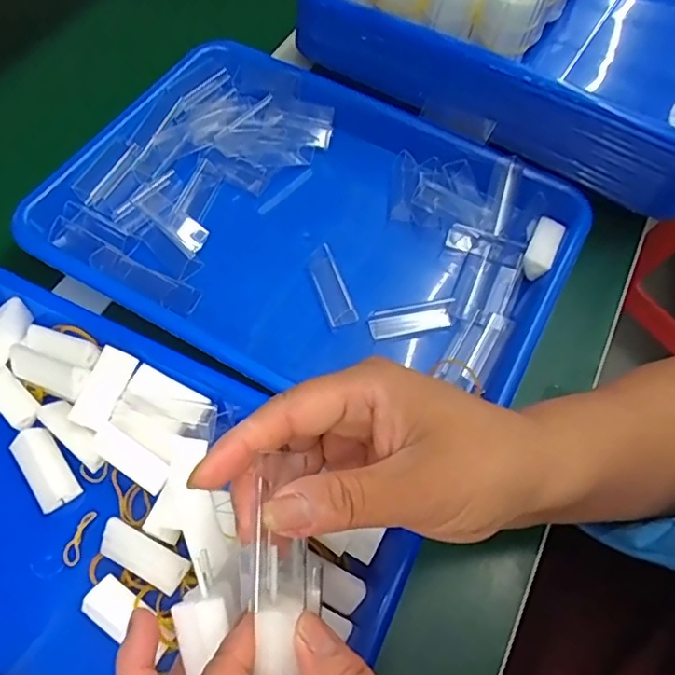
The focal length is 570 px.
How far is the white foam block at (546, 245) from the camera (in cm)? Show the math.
Opposite edges: (554, 220), (529, 280)
Physical span: about 4.6 cm
Apparent span = sqrt((554 - 529)^2 + (280 - 220)^2) = 65 px
Depth = focal length * physical span / apparent span = 570 * 4.6 / 65 = 40.3 cm
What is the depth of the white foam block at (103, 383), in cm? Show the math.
Opposite edges: (123, 351), (82, 426)
Physical span: about 4.7 cm
Apparent span = sqrt((123 - 82)^2 + (426 - 351)^2) = 85 px
Depth = focal length * physical span / apparent span = 570 * 4.7 / 85 = 31.5 cm
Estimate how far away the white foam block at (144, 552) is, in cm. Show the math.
Opposite edges: (103, 532), (181, 580)
Physical span: about 4.7 cm
Apparent span = sqrt((181 - 103)^2 + (580 - 532)^2) = 92 px
Depth = focal length * physical span / apparent span = 570 * 4.7 / 92 = 29.1 cm
